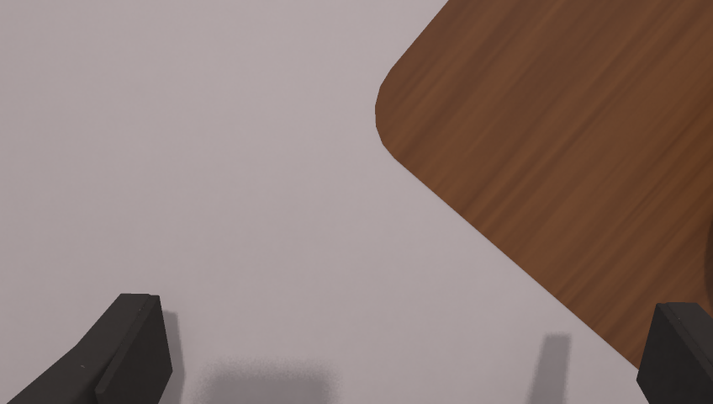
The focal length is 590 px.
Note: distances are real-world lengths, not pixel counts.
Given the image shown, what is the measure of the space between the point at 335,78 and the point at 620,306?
0.387 ft

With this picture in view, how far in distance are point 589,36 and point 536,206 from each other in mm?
48

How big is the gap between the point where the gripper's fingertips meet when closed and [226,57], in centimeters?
7.7

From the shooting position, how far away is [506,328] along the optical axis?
181mm

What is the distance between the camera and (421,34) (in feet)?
0.484

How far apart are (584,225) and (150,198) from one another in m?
0.123

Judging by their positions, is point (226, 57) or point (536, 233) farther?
point (536, 233)

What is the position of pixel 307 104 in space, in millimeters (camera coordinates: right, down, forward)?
(-12, -24, 146)

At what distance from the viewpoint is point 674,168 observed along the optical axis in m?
0.177

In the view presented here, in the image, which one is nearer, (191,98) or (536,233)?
(191,98)

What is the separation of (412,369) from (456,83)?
0.085 meters

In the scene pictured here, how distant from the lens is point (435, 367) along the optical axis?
7.04 inches

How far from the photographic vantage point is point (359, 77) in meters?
0.147

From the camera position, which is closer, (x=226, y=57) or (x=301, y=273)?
(x=226, y=57)

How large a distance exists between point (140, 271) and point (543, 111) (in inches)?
4.52

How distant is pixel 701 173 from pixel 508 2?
0.084 metres

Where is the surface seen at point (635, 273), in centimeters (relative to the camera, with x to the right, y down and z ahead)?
(8.8, 2.2, 18.5)

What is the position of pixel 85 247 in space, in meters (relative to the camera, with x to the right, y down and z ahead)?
(-0.066, 0.011, 0.144)

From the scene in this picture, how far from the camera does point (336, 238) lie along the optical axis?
0.159m

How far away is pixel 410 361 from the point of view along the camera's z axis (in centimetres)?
17.6

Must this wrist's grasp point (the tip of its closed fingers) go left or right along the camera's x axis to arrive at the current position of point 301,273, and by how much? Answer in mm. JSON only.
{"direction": "left", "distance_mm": 25}

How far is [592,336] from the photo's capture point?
0.621 feet

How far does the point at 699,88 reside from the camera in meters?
0.171

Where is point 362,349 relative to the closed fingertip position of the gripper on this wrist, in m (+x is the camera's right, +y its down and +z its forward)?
(-0.009, 0.012, 0.038)
